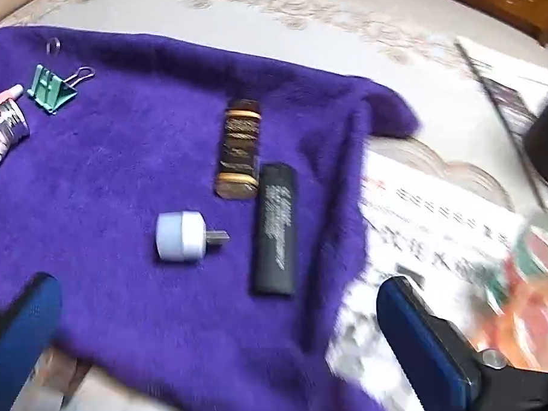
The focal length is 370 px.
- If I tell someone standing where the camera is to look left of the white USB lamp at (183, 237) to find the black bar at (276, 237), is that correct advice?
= no
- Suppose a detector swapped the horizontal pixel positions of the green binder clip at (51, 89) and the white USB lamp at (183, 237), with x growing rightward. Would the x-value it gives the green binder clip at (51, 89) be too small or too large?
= too large
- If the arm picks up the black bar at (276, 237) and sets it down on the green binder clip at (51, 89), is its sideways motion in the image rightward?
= no
